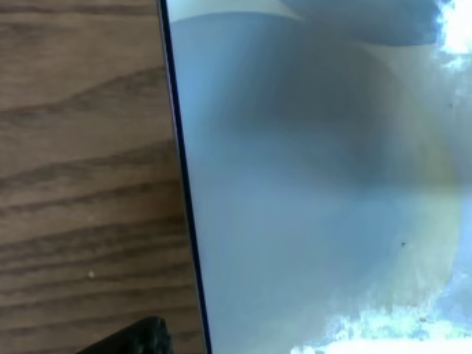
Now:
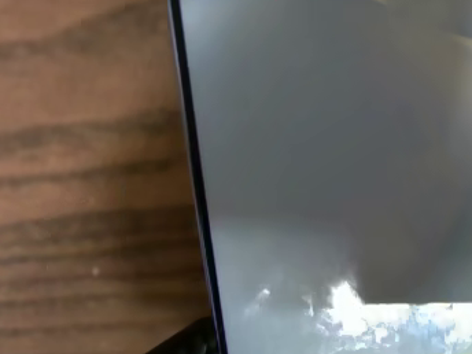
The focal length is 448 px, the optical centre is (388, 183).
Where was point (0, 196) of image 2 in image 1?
[20, 219]
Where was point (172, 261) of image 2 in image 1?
[151, 262]
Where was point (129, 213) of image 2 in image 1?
[118, 226]
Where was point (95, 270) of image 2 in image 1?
[91, 274]
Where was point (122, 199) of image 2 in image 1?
[113, 216]
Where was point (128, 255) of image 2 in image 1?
[117, 260]
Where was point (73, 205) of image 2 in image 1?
[75, 222]
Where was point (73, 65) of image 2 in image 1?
[79, 119]
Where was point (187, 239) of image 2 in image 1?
[162, 244]
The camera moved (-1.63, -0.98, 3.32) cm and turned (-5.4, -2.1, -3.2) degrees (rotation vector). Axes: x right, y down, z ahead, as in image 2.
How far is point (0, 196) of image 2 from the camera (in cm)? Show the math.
Match in image 1: (20, 219)
Lens distortion: too large to triangulate
Depth by eye ≈ 8.8 cm
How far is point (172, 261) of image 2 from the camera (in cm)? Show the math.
Match in image 1: (151, 262)
Lens distortion: small
With the camera's turn undone = (151, 262) rotated by (5.4, 2.1, 3.2) degrees = (171, 206)
Disparity in y = 206 − 261 = -55 px
Pixels from centre = 206 − 183 = 23 px
Depth = (focal length × move down − pixels from centre × move ahead) / disparity = (448 × (-0.98) − 23 × 3.32) / (-55) = (-439.04 − 76.36) / (-55) = -515.4 / (-55) = 9.4 cm
